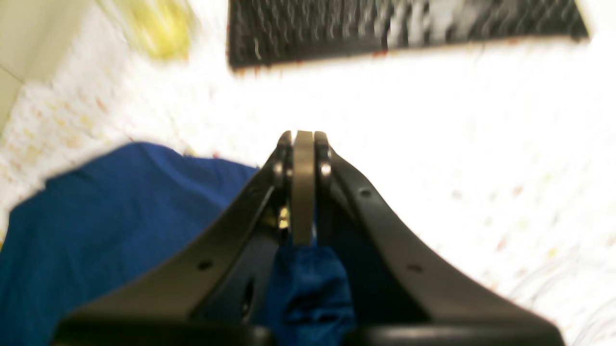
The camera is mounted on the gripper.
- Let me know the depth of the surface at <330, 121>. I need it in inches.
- around 12.2 inches
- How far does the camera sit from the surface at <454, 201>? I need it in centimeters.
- around 26.8 centimeters
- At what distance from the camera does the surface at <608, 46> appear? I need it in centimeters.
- around 29.3 centimeters
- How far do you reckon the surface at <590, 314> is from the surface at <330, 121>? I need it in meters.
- around 0.303 meters
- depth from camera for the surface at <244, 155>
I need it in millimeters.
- around 310 millimeters
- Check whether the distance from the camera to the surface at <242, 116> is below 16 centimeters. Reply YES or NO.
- NO
